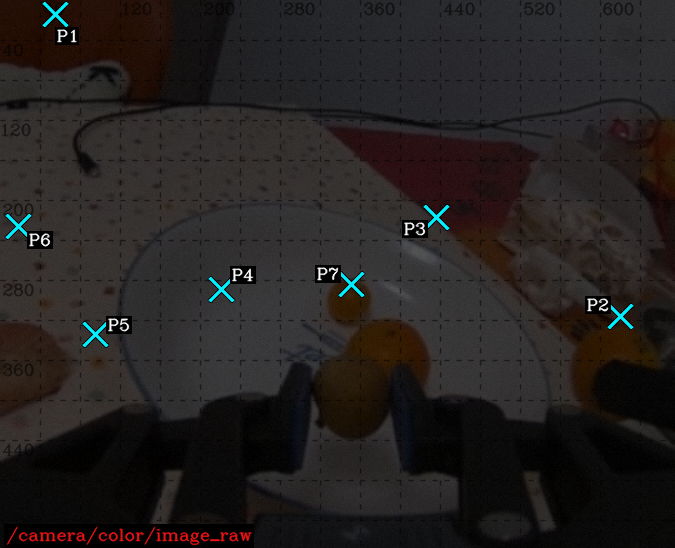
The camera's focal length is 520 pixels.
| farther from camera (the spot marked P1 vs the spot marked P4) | the spot marked P1 |
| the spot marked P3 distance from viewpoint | 0.473 m |
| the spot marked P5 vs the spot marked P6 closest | the spot marked P5 |
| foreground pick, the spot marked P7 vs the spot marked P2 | the spot marked P7 |
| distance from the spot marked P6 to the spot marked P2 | 0.460 m |
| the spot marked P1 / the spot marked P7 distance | 0.773 m |
